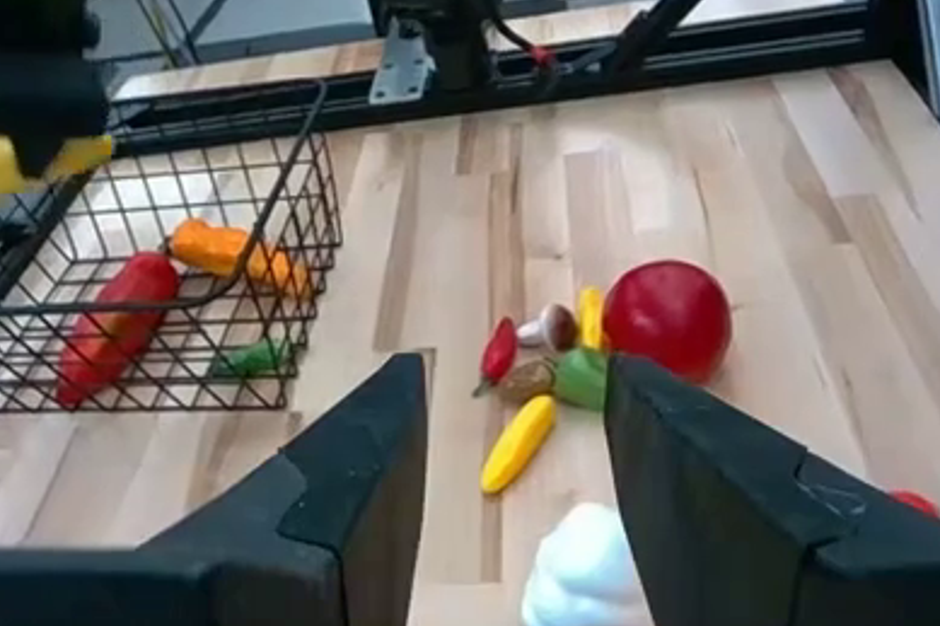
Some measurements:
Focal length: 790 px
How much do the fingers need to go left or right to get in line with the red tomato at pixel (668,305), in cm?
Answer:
right: 10.5 centimeters
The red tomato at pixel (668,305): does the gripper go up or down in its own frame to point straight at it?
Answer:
down
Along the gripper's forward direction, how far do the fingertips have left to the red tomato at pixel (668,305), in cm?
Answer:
about 27.9 centimeters
